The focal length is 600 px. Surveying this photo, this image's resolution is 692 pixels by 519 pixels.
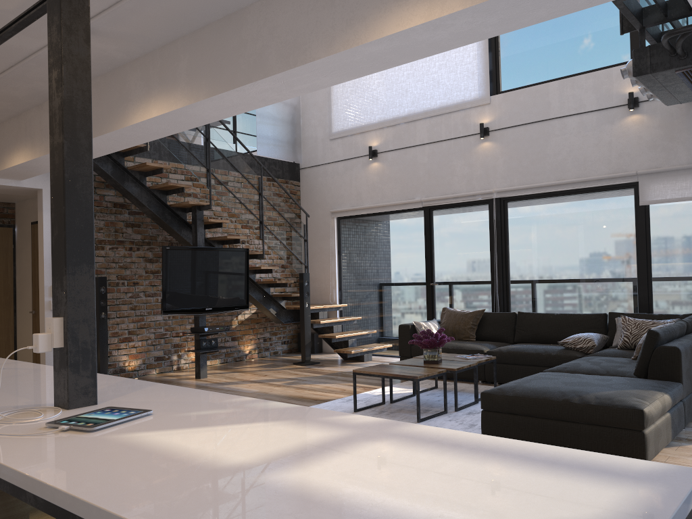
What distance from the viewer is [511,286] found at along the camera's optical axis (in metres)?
7.27

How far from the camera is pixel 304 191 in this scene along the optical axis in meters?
9.38

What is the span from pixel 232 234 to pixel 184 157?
189 cm

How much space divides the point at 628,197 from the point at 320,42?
4.63 metres

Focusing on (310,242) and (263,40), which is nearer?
(263,40)

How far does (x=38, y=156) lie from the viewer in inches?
203

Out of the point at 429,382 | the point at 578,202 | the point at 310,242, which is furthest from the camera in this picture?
the point at 310,242

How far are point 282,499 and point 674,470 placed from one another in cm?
76

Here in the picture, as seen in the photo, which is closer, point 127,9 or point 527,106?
point 127,9

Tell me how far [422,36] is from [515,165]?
4.67m

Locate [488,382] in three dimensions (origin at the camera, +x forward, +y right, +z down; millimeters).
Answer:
(6199, 1479, 1173)

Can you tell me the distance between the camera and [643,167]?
624cm

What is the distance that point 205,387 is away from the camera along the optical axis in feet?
20.8

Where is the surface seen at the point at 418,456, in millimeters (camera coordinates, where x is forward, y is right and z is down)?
(1313, 159, 411)

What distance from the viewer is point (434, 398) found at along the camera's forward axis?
5411mm

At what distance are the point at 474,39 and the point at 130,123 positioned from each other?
2.52 metres

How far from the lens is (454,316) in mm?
6932

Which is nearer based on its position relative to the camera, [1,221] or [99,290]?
[99,290]

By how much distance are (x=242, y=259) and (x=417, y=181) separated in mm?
2570

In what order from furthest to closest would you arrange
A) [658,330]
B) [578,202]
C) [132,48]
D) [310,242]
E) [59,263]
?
[310,242] > [578,202] > [658,330] > [132,48] > [59,263]

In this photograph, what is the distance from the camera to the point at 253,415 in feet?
5.79

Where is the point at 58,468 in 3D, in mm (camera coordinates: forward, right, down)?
(1294, -621, 432)

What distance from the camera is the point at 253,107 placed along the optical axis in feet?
12.6
